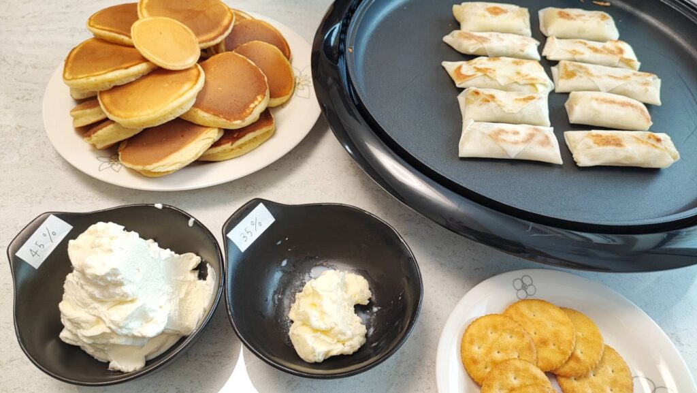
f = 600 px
<question>How long is it, the round cracker at (494,344), in mm?</question>
<answer>47</answer>
<question>The black ceramic bowl at (55,272): how wide, in mm?</question>
<answer>140</answer>
<question>how wide the crispy samosa roll at (621,148) is, in mm?</question>
<answer>27</answer>
<question>who is bigger, the pancake at (153,97) or the white ceramic plate at (196,171)?</question>
<answer>white ceramic plate</answer>
<question>the round cracker at (494,344) or the white ceramic plate at (196,171) nearer to camera</question>
<answer>round cracker</answer>
